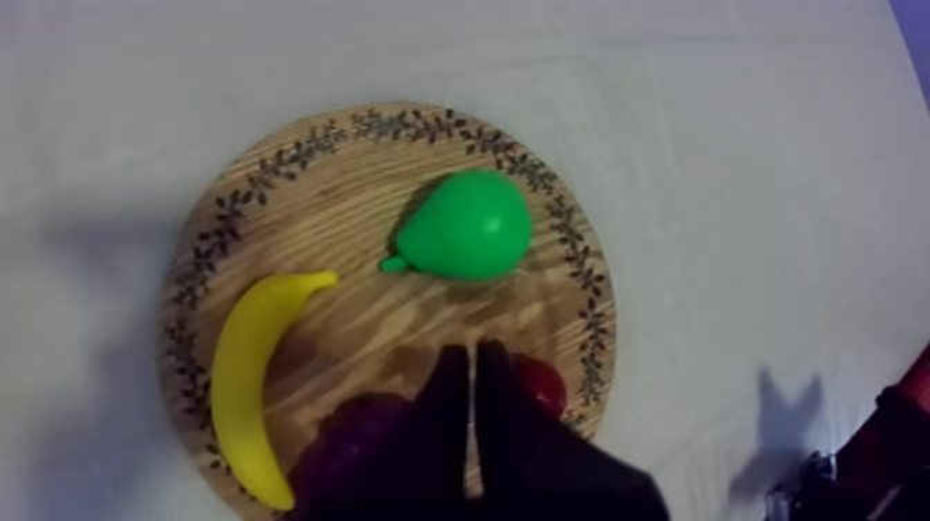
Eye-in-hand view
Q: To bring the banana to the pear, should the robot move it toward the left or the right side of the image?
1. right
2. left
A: 1. right
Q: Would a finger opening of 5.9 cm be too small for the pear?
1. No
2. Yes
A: 2. Yes
